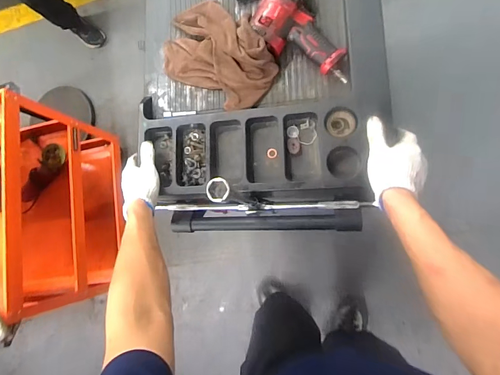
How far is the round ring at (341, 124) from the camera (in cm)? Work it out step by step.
Endpoints: (325, 123), (357, 123)
Actual size: about 5.6 cm
Apparent size = 357 - 325 = 32 px
Focal length: about 350 px
Depth = focal length * actual size / apparent size = 350 * 5.6 / 32 = 61.2 cm
